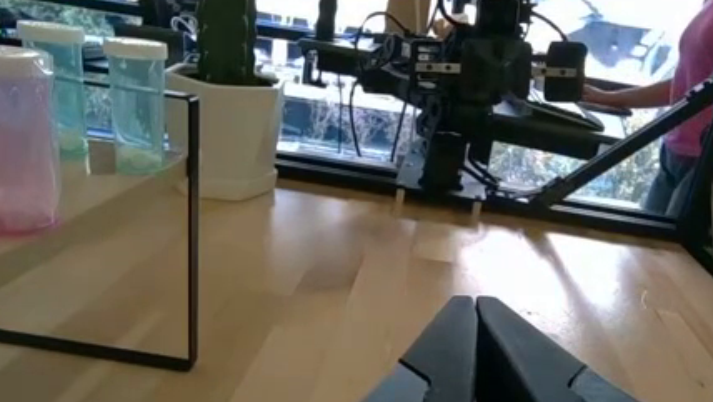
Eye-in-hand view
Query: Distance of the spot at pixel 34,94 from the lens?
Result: 196 millimetres
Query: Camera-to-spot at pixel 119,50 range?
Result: 264 millimetres
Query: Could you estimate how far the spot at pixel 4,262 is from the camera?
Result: 195 millimetres
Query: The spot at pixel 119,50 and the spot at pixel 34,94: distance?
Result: 75 millimetres
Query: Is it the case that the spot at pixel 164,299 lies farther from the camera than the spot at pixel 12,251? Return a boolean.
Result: true
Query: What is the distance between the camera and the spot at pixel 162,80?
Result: 283 millimetres
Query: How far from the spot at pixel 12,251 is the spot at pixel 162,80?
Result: 116 millimetres
